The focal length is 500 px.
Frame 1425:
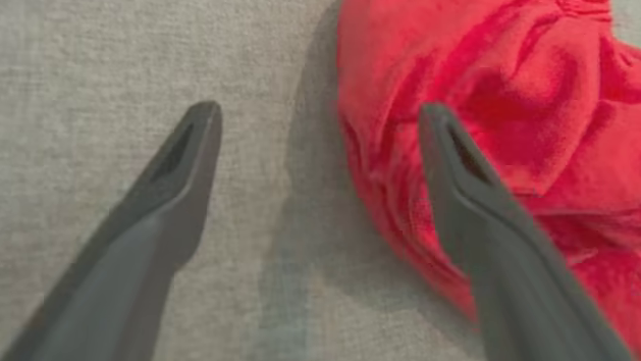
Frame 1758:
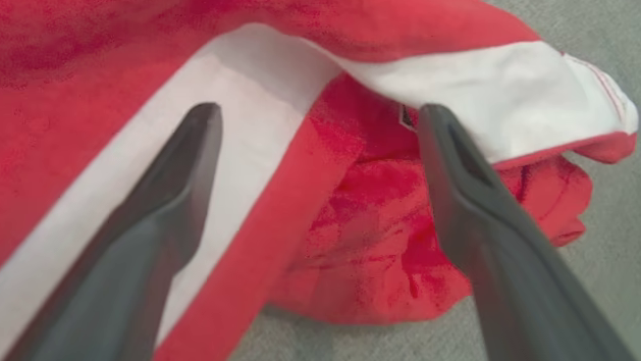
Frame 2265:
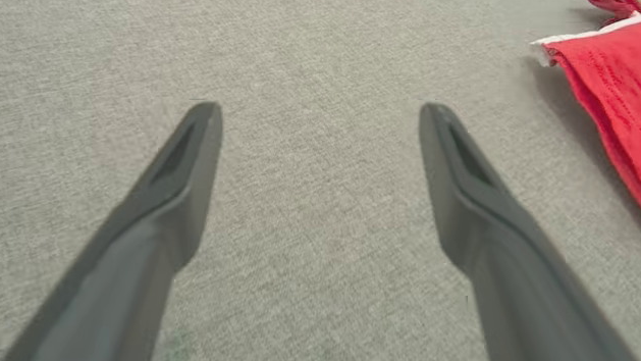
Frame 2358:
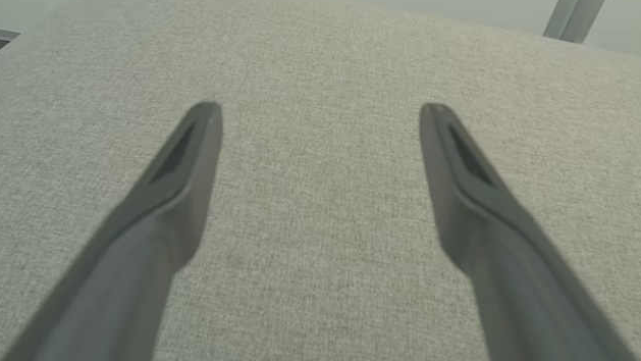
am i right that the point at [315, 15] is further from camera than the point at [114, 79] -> yes
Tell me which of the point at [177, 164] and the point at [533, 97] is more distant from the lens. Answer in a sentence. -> Of the point at [177, 164] and the point at [533, 97], the more remote from the camera is the point at [533, 97].
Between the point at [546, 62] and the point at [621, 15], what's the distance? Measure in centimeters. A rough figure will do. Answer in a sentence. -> The distance from the point at [546, 62] to the point at [621, 15] is 46 cm.
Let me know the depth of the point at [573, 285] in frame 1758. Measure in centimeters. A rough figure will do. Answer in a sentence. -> The point at [573, 285] in frame 1758 lies at roughly 7 cm from the camera.
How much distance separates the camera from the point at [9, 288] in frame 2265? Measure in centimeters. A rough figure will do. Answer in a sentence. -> The point at [9, 288] in frame 2265 is at a depth of 15 cm.
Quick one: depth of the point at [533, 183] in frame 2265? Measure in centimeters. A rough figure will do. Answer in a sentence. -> Measured from the camera, the point at [533, 183] in frame 2265 is 24 cm away.
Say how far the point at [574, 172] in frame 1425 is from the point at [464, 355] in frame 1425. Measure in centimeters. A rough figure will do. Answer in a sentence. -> The distance separating the point at [574, 172] in frame 1425 and the point at [464, 355] in frame 1425 is roughly 6 cm.
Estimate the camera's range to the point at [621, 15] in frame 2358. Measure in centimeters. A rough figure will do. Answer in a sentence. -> Along the camera's viewing axis, the point at [621, 15] in frame 2358 is 75 cm out.
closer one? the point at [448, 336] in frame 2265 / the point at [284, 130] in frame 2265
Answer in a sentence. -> When the point at [448, 336] in frame 2265 and the point at [284, 130] in frame 2265 are compared by distance to the camera, the closer is the point at [448, 336] in frame 2265.
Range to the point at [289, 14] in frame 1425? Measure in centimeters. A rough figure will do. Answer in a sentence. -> The point at [289, 14] in frame 1425 lies at roughly 16 cm from the camera.
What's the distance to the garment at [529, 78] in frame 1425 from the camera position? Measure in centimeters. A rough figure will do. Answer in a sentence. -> Measured from the camera, the garment at [529, 78] in frame 1425 is 14 cm away.
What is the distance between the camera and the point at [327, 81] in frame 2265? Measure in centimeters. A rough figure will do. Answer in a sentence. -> The distance between the lens and the point at [327, 81] in frame 2265 is 25 cm.
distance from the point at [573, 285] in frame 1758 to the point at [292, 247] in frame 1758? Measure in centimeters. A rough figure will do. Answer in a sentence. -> The point at [292, 247] in frame 1758 lies at a distance from the point at [573, 285] in frame 1758 of about 6 cm.
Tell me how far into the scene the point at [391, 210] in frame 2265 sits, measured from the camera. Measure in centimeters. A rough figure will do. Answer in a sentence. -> The estimated depth of the point at [391, 210] in frame 2265 from the camera is 20 cm.
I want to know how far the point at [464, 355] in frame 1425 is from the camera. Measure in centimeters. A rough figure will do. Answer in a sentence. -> The camera sees the point at [464, 355] in frame 1425 at a depth of 16 cm.
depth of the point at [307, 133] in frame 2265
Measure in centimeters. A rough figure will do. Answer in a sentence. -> From the look of it, the point at [307, 133] in frame 2265 is 22 cm from the camera.
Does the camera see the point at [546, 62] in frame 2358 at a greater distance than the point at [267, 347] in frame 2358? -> yes
